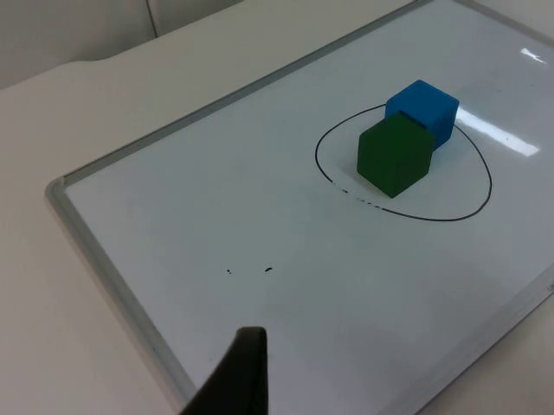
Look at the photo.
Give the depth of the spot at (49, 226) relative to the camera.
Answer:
0.512 metres or so.
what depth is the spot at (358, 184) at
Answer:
About 0.519 metres.
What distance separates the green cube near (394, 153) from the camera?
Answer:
It's 0.470 metres away.
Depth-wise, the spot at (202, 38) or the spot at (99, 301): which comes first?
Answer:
The spot at (99, 301), I think.
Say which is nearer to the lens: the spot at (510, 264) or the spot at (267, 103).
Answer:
The spot at (510, 264), by the look of it.
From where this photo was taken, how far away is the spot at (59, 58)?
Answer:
Roughly 0.698 metres from the viewpoint.
